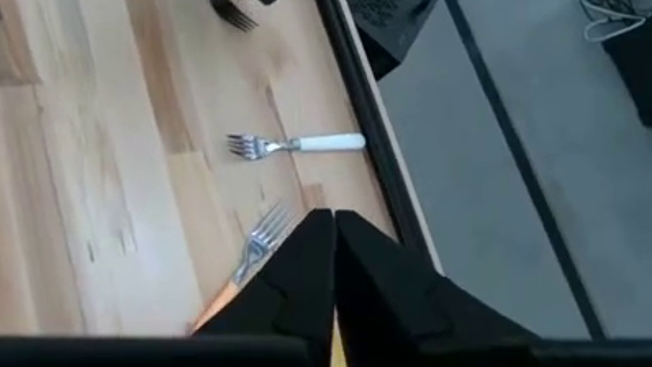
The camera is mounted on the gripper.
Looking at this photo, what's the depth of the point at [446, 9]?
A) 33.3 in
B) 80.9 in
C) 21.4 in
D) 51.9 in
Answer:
B) 80.9 in
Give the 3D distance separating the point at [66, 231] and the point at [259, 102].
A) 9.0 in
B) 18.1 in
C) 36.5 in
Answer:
A) 9.0 in
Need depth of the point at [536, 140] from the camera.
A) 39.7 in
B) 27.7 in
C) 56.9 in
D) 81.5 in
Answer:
D) 81.5 in
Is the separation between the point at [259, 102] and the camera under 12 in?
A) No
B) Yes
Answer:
A) No
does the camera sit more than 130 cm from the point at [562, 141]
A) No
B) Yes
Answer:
B) Yes
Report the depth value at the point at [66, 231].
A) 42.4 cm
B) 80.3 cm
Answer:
A) 42.4 cm
